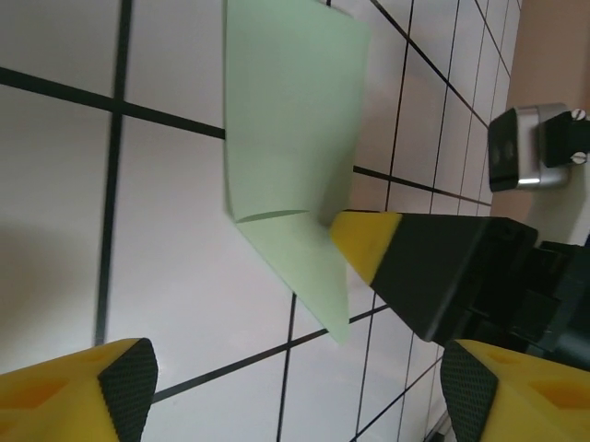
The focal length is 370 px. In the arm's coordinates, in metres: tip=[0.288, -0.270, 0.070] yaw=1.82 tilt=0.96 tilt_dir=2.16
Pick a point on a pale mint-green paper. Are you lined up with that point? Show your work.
Pale mint-green paper: pixel (296, 52)
Going straight down, the gripper lands at: (161, 299)
Error right in the picture ~ 0.075 m
Error up in the picture ~ 0.097 m
Picture right, in the arm's axes = (cos(yaw), sin(yaw)) = (cos(1.82), sin(1.82)) = (-0.247, 0.969)
Picture up, in the arm's axes = (-sin(yaw), cos(yaw)) = (-0.969, -0.247)
Move = error right * picture right + error up * picture up = 0.075 * (-0.247, 0.969) + 0.097 * (-0.969, -0.247) = (-0.113, 0.049) m
Target = tip + move = (0.288, -0.270) + (-0.113, 0.049) = (0.175, -0.221) m
Distance to move = sqrt((-0.113)**2 + 0.049**2) = 0.123 m
Lined up (within 0.02 m)? 0.123 >= 0.02, so no
